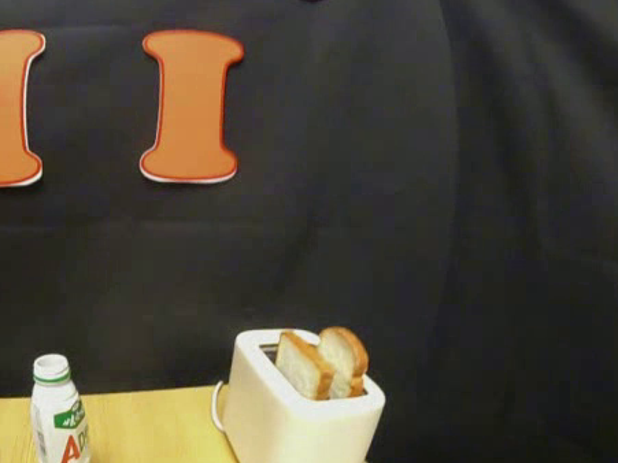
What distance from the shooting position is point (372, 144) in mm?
817

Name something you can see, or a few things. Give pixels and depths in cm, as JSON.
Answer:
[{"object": "upright white bottle", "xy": [62, 428], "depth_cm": 33.9}, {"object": "boxy white toaster", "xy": [299, 432], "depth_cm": 38.0}]

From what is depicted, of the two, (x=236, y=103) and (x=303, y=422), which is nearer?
(x=303, y=422)

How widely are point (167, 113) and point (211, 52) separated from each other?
0.493ft

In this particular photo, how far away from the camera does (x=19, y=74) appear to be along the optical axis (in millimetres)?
555

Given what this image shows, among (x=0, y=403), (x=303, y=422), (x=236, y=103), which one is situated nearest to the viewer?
(x=303, y=422)

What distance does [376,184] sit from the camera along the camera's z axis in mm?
828

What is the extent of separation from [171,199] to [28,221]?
241 mm

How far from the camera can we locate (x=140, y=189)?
67.5 centimetres

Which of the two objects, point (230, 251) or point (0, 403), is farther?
point (230, 251)

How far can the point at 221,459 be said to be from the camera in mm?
482

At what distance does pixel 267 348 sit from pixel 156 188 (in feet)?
1.150

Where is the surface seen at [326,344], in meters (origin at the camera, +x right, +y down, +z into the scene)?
(0.025, 0.148, 0.506)

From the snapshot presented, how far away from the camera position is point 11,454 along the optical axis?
39.4cm

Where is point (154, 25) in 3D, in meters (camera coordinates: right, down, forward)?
(-0.219, -0.414, 0.648)

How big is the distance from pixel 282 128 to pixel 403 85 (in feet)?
0.927

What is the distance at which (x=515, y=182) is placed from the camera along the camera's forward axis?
2.496 ft

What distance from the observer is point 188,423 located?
1.835 feet
